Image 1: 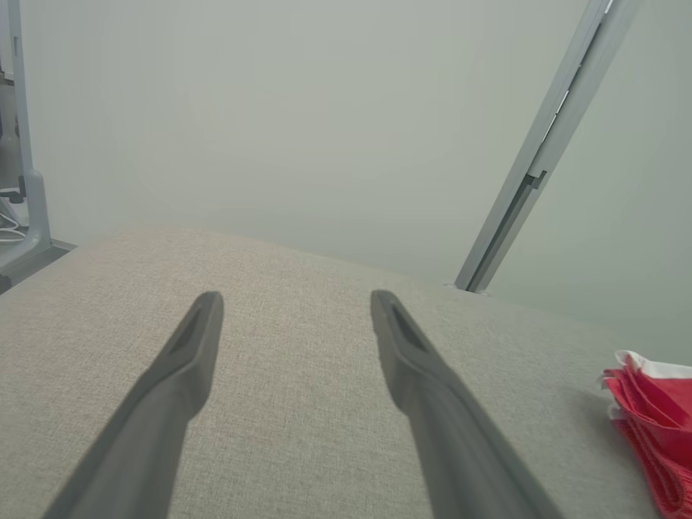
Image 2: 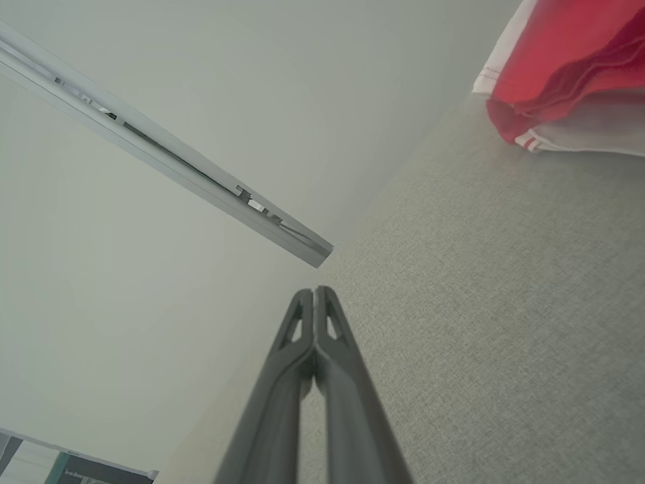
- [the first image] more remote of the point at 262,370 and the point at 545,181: The point at 545,181
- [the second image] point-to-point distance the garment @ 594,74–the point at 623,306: 11.4 centimetres
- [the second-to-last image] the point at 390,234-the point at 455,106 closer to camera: The point at 455,106
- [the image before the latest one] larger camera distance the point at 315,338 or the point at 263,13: The point at 263,13
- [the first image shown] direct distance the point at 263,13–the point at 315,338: 51.8 centimetres
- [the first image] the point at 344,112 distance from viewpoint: 63.0 centimetres
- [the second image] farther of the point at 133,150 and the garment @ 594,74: The point at 133,150
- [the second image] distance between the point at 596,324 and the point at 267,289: 66.7 centimetres
